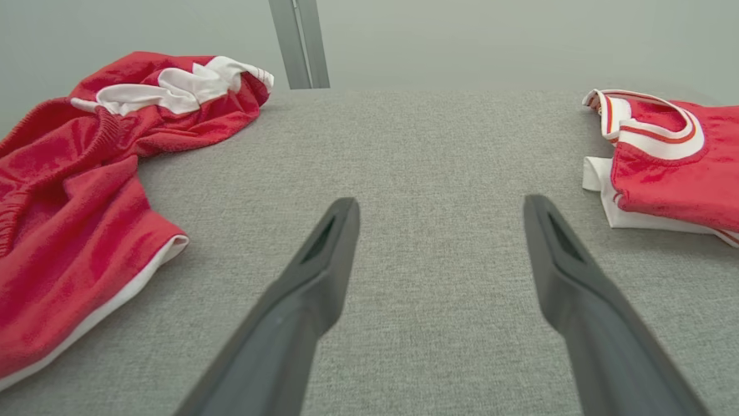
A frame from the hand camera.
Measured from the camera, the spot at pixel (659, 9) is 635 millimeters away.
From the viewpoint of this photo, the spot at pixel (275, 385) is 68 millimeters away.
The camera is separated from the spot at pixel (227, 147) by 357 millimeters.
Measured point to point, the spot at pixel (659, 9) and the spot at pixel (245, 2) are 722 millimeters apart.
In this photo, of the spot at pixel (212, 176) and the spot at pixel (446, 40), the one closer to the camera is the spot at pixel (212, 176).
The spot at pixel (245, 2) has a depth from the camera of 705 millimeters.
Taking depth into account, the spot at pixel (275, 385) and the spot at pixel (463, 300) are 164 millimeters apart.
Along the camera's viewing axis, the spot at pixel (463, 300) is 218 millimeters out.
